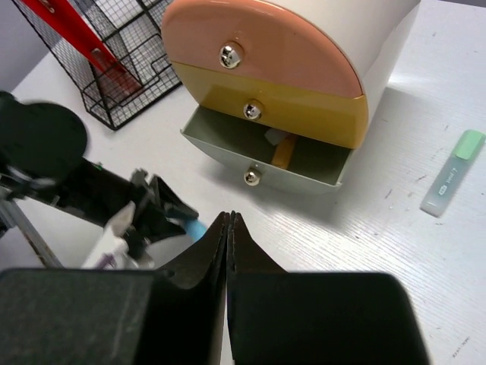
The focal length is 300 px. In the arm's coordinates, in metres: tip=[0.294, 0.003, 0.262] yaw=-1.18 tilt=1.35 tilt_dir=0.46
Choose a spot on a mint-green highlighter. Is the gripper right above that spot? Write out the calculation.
Mint-green highlighter: at (439, 195)
Going straight down, the gripper lands at: (298, 286)
Offset right in the picture ≈ 0.173 m
Offset up in the picture ≈ 0.093 m
Picture right, in the arm's axes = (cos(yaw), sin(yaw)) = (cos(-1.18), sin(-1.18)) = (0.381, -0.925)
Picture up, in the arm's axes = (-sin(yaw), cos(yaw)) = (0.925, 0.381)
Move = offset right · picture right + offset up · picture up = 0.173 · (0.381, -0.925) + 0.093 · (0.925, 0.381) = (0.152, -0.125) m
Goal = tip + move = (0.294, 0.003) + (0.152, -0.125) = (0.446, -0.122) m
Distance to move = √(0.152² + (-0.125)²) = 0.197 m
Lined up (within 0.02 m)? 0.197 ≥ 0.02, so no
